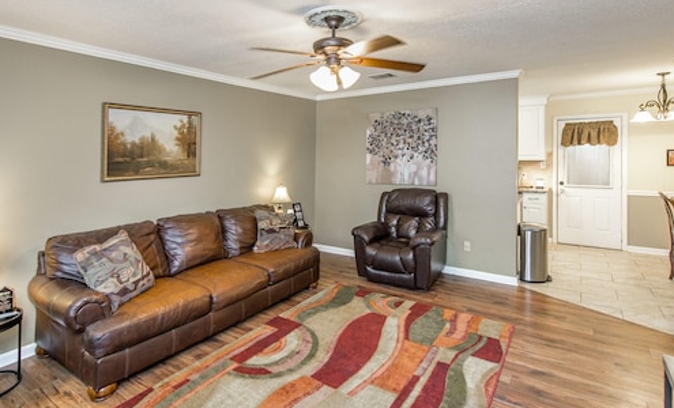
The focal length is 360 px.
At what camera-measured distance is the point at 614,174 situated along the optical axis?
5795mm

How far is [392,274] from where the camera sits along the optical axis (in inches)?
165

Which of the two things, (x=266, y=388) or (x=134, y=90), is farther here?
(x=134, y=90)

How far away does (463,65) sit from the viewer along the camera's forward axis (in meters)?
3.89

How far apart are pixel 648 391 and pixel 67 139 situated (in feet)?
15.5

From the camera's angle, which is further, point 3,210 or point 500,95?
point 500,95

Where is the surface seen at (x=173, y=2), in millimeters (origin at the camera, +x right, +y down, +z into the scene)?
(-1063, -1323, 2311)

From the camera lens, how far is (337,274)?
15.7 feet

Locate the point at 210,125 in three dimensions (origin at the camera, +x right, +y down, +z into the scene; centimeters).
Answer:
(-149, -94, 426)

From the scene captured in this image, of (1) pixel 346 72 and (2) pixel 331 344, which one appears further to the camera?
(2) pixel 331 344

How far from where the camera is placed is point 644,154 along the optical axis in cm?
553

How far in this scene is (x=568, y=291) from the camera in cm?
407

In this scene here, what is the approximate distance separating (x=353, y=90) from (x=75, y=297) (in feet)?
13.7

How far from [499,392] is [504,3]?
255 centimetres

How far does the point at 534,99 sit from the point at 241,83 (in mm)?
4502

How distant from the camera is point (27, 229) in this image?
2.95m

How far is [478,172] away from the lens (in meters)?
4.49

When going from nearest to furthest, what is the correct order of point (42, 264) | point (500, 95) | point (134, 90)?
point (42, 264), point (134, 90), point (500, 95)

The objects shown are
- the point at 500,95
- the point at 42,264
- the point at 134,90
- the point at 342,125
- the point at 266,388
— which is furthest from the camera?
the point at 342,125

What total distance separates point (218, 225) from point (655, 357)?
395 cm

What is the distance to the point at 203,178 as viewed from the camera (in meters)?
4.24

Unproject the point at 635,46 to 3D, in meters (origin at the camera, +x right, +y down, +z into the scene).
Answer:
(2.79, -1.48, 3.24)

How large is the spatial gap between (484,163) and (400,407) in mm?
3169
